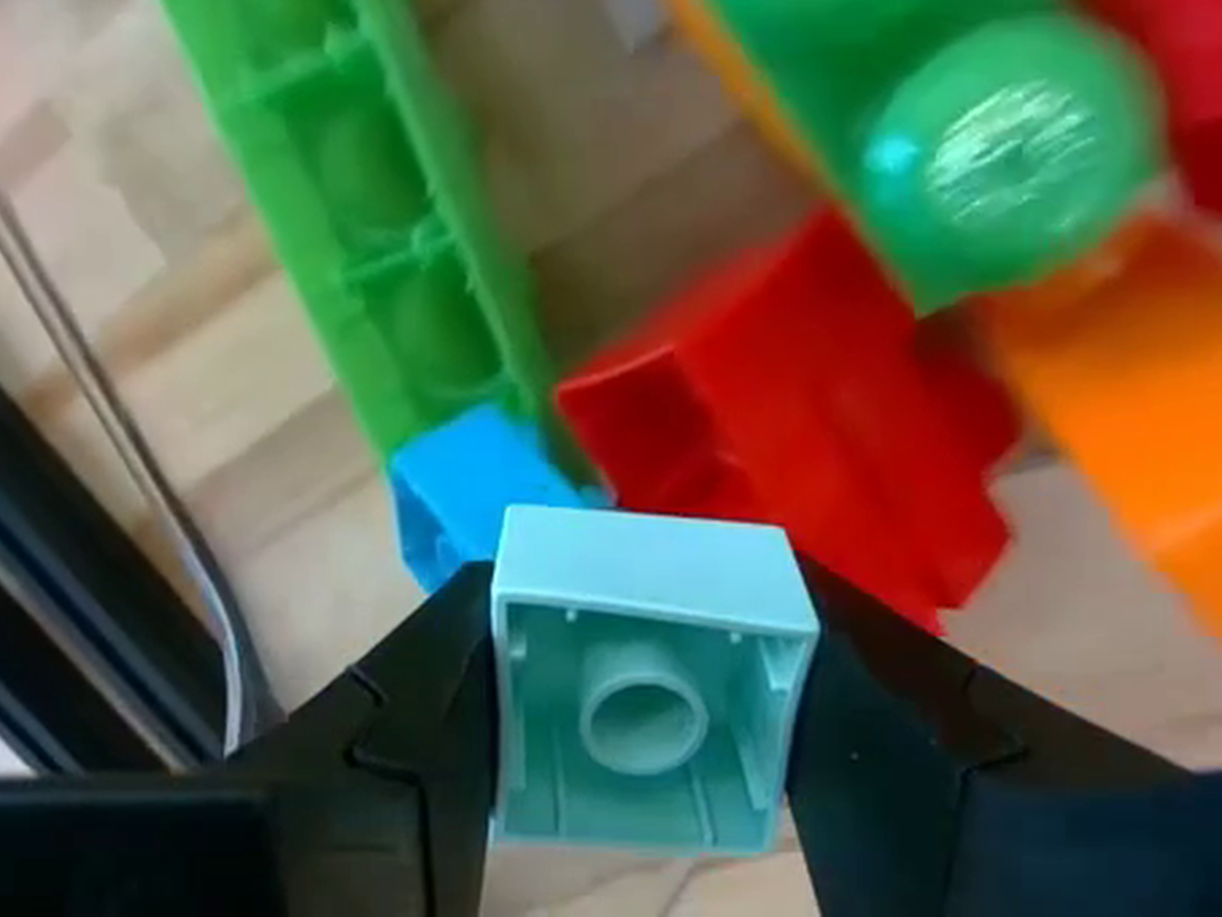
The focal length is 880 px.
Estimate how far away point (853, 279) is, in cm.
12.8
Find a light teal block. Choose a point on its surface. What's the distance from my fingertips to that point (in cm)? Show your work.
Where the fingertips would meet: pixel (636, 592), depth ≈ 11.0 cm
Light teal block: pixel (651, 605), depth ≈ 8.2 cm
Forward = object depth - fingertip depth = 8.2 - 11.0 = -2.8 cm
Right of the fingertips ≈ -0.1 cm
Down from the fingertips ≈ -0.3 cm
Distance = √(forward² + right² + down²) = √((-2.8)² + (-0.1)² + (-0.3)²) = 2.8 cm
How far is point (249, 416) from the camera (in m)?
0.213
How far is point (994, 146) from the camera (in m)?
0.088
